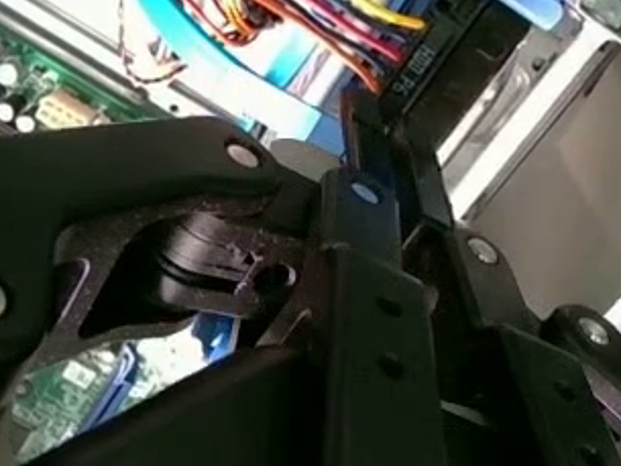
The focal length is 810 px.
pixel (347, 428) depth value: 8 cm
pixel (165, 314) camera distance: 12 cm
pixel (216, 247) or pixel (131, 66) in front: pixel (216, 247)
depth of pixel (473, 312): 11 cm
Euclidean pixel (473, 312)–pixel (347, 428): 4 cm
